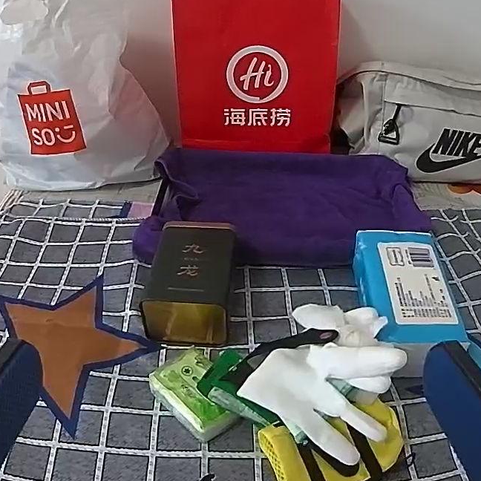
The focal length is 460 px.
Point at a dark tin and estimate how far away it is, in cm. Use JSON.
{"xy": [189, 282], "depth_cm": 41.7}
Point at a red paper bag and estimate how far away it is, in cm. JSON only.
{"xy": [256, 70], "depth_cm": 61.2}
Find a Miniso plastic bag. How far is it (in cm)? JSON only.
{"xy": [59, 85], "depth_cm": 52.7}
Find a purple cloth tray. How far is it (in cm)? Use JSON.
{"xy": [286, 204], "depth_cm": 62.5}
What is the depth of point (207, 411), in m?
0.344
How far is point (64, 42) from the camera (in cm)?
50.4
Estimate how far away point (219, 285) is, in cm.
41.7
